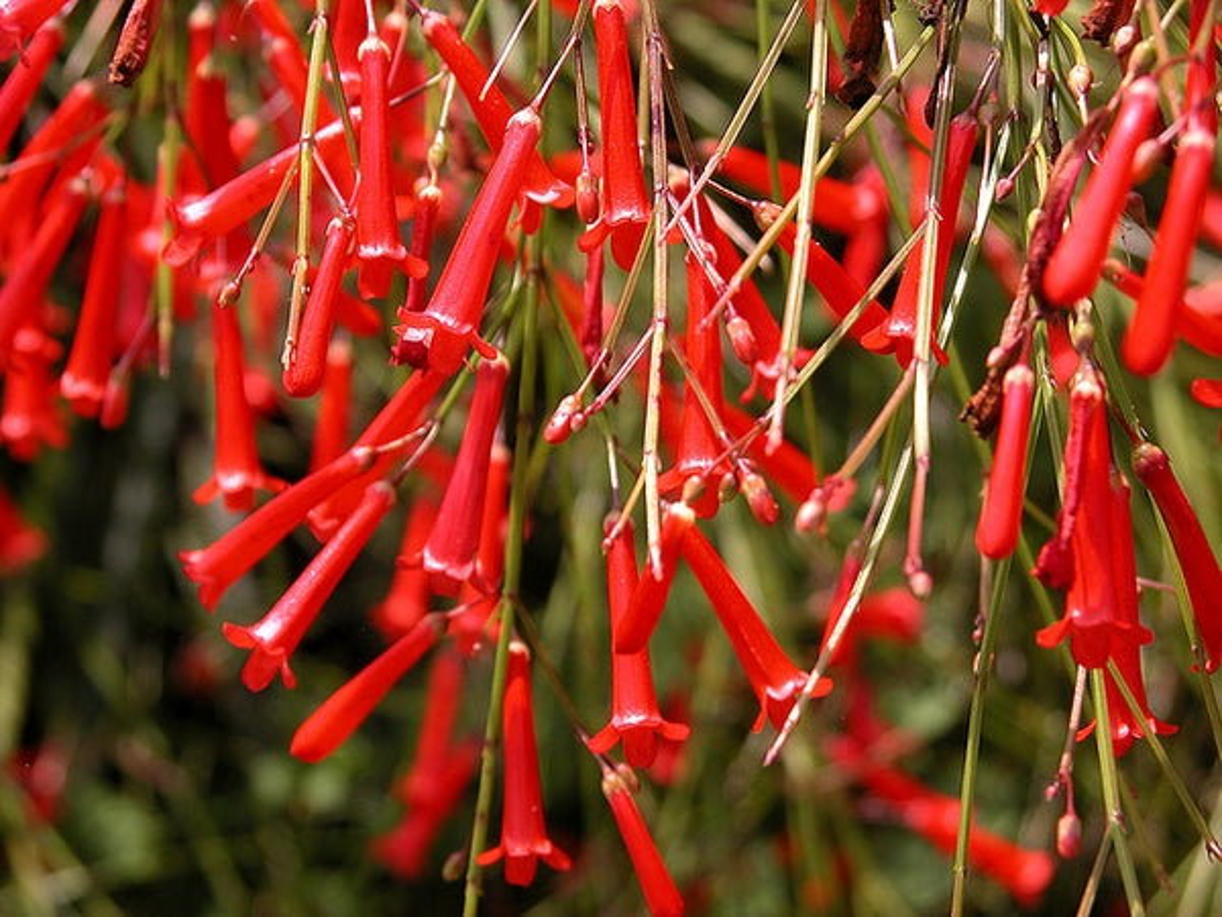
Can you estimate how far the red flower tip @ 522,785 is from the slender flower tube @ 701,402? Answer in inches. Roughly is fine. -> Roughly 2 inches
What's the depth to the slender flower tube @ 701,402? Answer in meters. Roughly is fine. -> Roughly 0.22 meters
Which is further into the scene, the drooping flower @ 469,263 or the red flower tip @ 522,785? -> The red flower tip
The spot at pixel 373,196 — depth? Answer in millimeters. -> Roughly 226 millimeters
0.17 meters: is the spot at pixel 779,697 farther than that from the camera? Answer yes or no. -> Yes
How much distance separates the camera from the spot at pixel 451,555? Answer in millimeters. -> Roughly 240 millimeters
